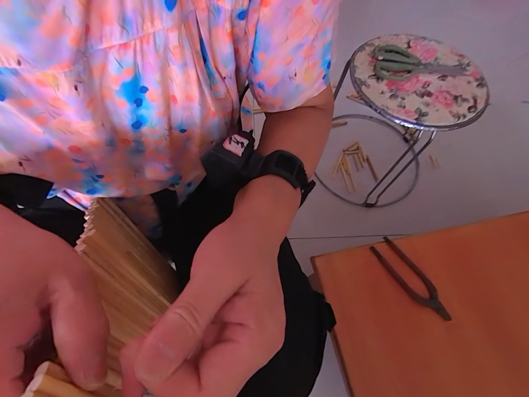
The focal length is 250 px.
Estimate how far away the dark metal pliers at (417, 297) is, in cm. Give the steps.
Edge pixels: (369, 247), (451, 320)
Real size parallel to the image plane ≈ 18.9 cm
Apparent size = √((451 - 369)² + (320 - 247)²) = 110 px
Depth = focal length × real size / apparent size = 250 × 18.9 / 110 = 43.0 cm
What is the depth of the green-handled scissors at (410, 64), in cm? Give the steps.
Edge pixels: (373, 69), (465, 69)
Real size parallel to the image plane ≈ 20.7 cm
Apparent size = 465 - 373 = 92 px
Depth = focal length × real size / apparent size = 250 × 20.7 / 92 = 56.2 cm
